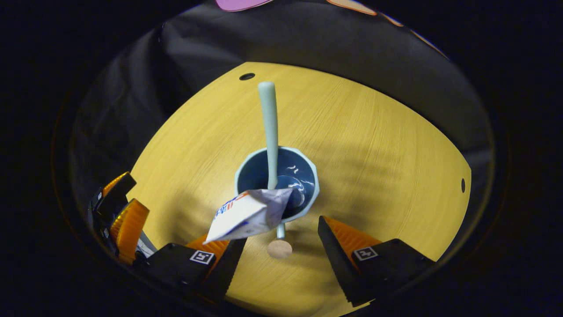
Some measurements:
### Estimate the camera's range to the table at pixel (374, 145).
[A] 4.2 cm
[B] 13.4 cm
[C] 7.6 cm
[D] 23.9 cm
[D] 23.9 cm

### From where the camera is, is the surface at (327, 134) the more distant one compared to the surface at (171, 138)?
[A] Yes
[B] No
[B] No

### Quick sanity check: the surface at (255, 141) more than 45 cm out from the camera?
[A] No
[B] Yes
[A] No

